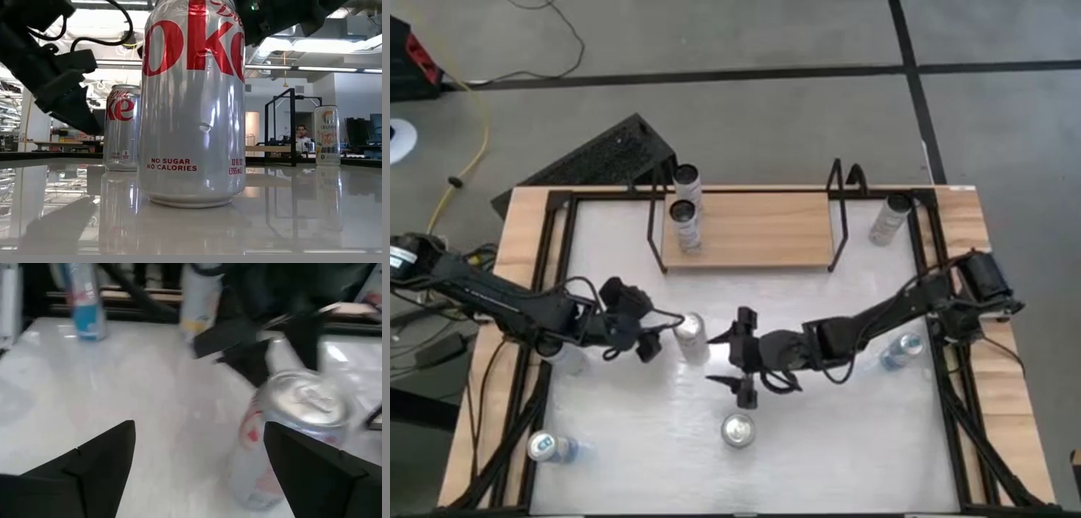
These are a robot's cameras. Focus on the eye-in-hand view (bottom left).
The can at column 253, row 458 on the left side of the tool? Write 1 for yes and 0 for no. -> 0
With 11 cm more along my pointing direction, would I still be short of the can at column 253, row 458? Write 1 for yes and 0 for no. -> 0
